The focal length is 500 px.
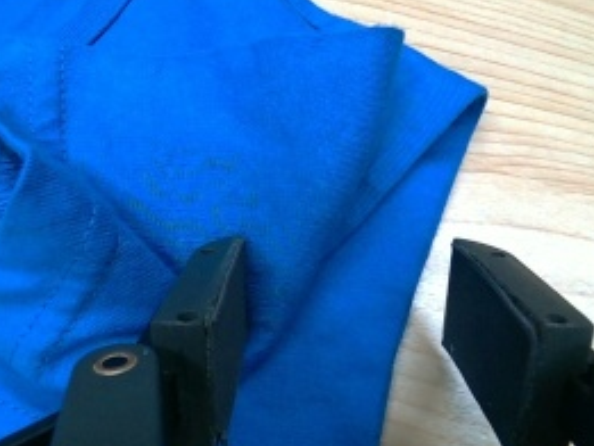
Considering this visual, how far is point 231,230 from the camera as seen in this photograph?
105mm

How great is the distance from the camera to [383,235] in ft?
0.386

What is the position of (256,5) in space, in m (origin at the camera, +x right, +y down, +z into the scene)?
(-0.012, -0.064, 0.148)

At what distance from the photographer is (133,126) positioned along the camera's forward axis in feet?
0.391

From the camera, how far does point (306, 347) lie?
9.6 cm

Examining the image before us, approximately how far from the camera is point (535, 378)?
0.067 m

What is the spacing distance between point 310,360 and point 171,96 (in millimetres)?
74

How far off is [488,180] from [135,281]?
0.093 meters

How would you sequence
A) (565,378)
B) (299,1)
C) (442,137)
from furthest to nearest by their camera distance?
(299,1) > (442,137) > (565,378)

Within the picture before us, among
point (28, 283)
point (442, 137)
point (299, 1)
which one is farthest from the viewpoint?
point (299, 1)

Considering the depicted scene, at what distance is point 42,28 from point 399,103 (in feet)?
0.338

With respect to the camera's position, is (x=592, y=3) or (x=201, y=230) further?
(x=592, y=3)

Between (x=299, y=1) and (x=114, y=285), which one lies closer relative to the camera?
(x=114, y=285)

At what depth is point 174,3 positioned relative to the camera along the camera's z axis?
5.89 inches

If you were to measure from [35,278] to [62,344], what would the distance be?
1.4 cm

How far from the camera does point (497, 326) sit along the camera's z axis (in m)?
0.076

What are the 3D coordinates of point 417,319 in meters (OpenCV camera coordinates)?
(0.027, 0.022, 0.111)

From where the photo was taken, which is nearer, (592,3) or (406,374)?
(406,374)

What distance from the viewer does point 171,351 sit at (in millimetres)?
69

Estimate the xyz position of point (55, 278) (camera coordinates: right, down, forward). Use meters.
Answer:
(-0.047, 0.011, 0.095)

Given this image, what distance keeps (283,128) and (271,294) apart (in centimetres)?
3.9

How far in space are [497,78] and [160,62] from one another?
0.319 ft

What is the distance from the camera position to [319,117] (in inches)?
4.35
